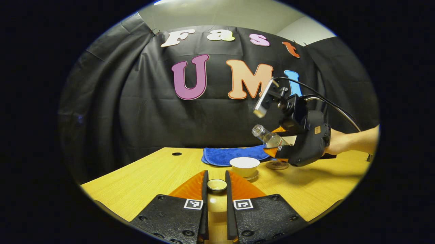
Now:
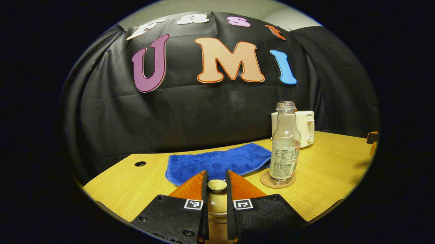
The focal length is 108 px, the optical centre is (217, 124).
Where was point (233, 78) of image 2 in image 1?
[253, 96]
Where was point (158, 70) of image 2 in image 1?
[199, 85]
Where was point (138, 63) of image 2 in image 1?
[180, 74]
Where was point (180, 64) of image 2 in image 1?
[215, 80]
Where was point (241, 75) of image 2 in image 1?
[259, 94]
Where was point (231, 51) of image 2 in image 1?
[253, 73]
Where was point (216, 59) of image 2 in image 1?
[242, 80]
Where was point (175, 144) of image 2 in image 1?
[203, 143]
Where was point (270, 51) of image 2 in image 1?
[284, 71]
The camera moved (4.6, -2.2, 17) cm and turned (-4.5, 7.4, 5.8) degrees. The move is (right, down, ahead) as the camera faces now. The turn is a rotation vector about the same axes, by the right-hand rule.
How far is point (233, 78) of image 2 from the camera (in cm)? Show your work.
Same point in image 1: (253, 96)
Lens distortion: too large to triangulate
Depth ≈ 45.7 cm
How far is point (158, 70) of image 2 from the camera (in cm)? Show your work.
Same point in image 1: (199, 85)
Lens distortion: too large to triangulate
Depth ≈ 35.3 cm
